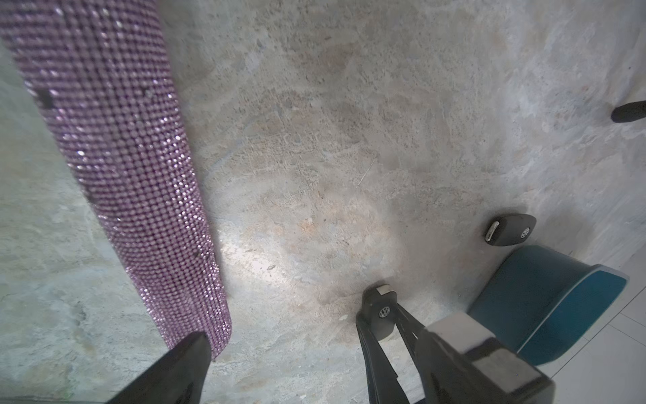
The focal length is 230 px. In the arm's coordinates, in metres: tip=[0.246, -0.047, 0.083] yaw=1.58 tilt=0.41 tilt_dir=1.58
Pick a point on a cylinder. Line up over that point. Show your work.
Cylinder: pixel (121, 157)
Going straight down, the gripper lands at: (271, 244)
Gap right in the picture ≈ -0.053 m
Gap up in the picture ≈ 0.069 m
Picture right, in the arm's axes = (cos(yaw), sin(yaw)) = (cos(1.58), sin(1.58)) = (-0.009, 1.000)
Picture up, in the arm's axes = (-sin(yaw), cos(yaw)) = (-1.000, -0.009)
Move = gap right * picture right + gap up * picture up = -0.053 * (-0.009, 1.000) + 0.069 * (-1.000, -0.009) = (-0.069, -0.054) m
Target = tip + move = (0.246, -0.047) + (-0.069, -0.054) = (0.177, -0.101) m
Distance to move = sqrt((-0.069)^2 + (-0.054)^2) = 0.088 m
Lined up to begin with (within 0.02 m)? 0.088 >= 0.02, so no
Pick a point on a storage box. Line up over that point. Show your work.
Storage box: pixel (545, 308)
Going straight down, the gripper lands at: (271, 244)
Gap right in the picture ≈ 0.274 m
Gap up in the picture ≈ -0.111 m
Picture right, in the arm's axes = (cos(yaw), sin(yaw)) = (cos(1.58), sin(1.58)) = (-0.009, 1.000)
Picture up, in the arm's axes = (-sin(yaw), cos(yaw)) = (-1.000, -0.009)
Move = gap right * picture right + gap up * picture up = 0.274 * (-0.009, 1.000) + (-0.111) * (-1.000, -0.009) = (0.109, 0.275) m
Target = tip + move = (0.246, -0.047) + (0.109, 0.275) = (0.355, 0.228) m
Distance to move = sqrt(0.109^2 + 0.275^2) = 0.296 m
Lined up to begin with (within 0.02 m)? 0.296 >= 0.02, so no
